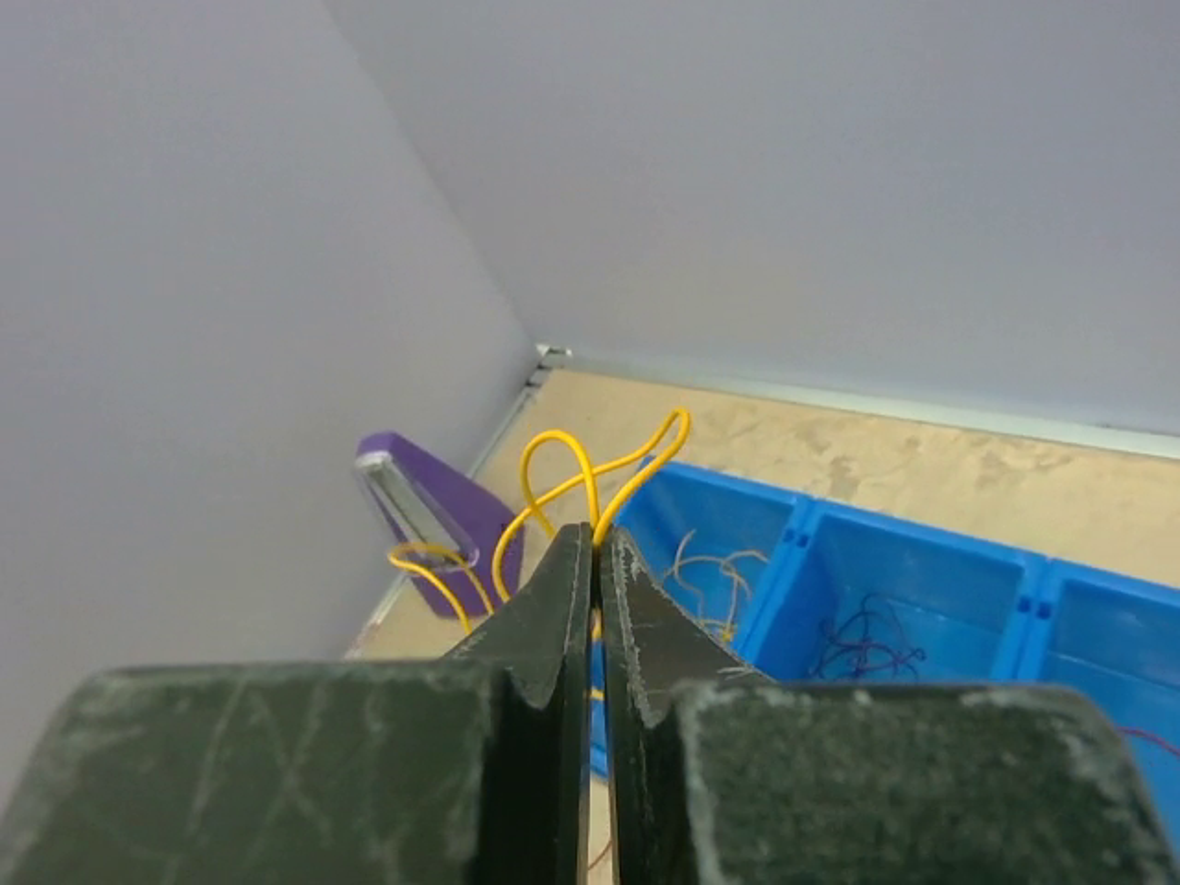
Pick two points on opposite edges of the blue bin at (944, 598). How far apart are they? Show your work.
Real size ≈ 15.5 cm
Opposite edges: (771, 582), (1023, 645)
Size in the image = √((1023 − 771)² + (645 − 582)²) = 260 px
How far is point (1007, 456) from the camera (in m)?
0.613
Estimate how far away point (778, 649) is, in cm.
50.3
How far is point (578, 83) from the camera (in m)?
0.609
